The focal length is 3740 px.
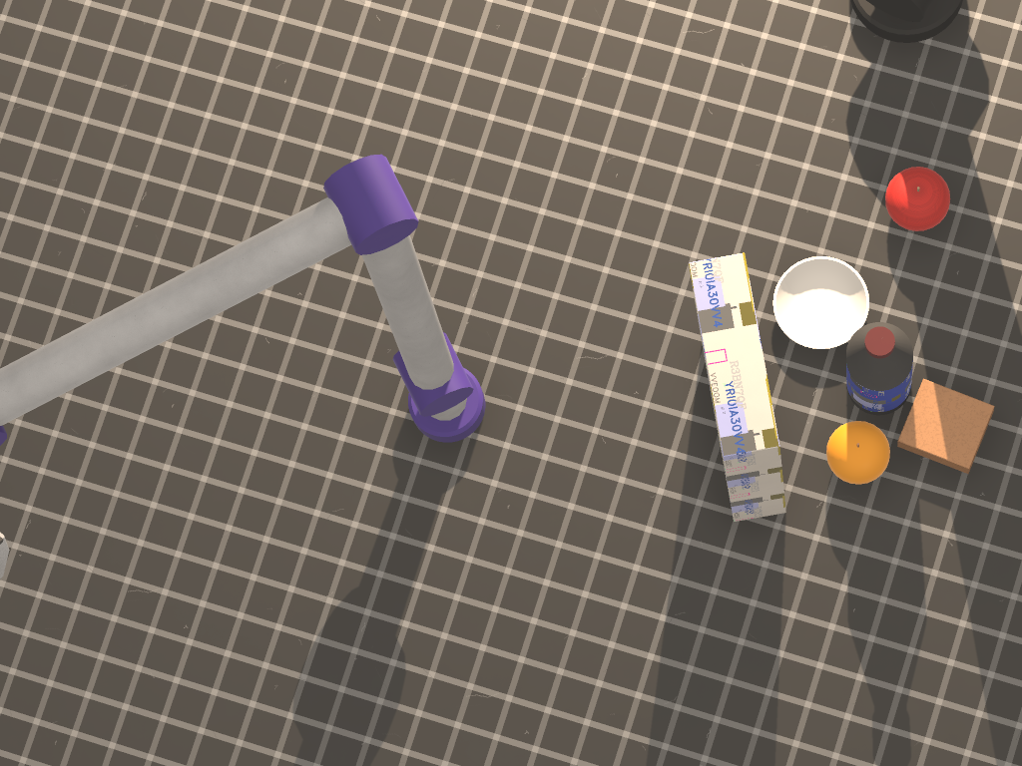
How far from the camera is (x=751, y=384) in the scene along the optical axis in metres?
3.602

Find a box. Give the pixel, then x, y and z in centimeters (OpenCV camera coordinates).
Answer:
[945,426], at (45.0, 4.5, 387.5)

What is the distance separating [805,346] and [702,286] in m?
0.314

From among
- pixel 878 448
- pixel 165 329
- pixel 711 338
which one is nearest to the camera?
pixel 165 329

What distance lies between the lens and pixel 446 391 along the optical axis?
3776 mm

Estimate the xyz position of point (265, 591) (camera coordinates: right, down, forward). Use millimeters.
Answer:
(-257, 219, 3927)

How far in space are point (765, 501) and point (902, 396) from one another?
7.36 inches

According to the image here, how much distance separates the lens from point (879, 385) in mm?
3785

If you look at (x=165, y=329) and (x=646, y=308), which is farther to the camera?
(x=646, y=308)

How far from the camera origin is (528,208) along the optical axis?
3.998 meters

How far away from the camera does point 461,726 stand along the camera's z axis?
3875 millimetres

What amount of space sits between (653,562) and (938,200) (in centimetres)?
48.0

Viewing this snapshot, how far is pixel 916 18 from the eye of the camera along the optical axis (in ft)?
12.844

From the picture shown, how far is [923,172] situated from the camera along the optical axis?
3911 millimetres

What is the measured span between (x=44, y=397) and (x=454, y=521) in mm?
694

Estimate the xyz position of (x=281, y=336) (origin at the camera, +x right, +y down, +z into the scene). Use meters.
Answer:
(-0.244, -0.049, 3.990)

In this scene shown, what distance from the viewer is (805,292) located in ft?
12.943
